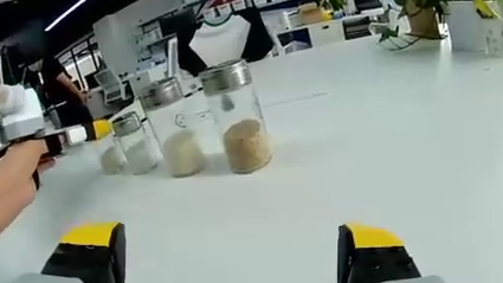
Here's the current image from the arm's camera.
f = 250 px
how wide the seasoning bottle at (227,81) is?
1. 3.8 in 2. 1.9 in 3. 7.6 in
2. 1.9 in

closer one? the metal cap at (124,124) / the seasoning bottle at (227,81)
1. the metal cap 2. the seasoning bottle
2. the seasoning bottle

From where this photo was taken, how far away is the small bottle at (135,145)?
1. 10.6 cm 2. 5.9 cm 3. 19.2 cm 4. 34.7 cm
4. 34.7 cm

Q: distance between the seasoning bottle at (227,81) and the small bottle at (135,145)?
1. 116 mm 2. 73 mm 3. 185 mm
3. 185 mm

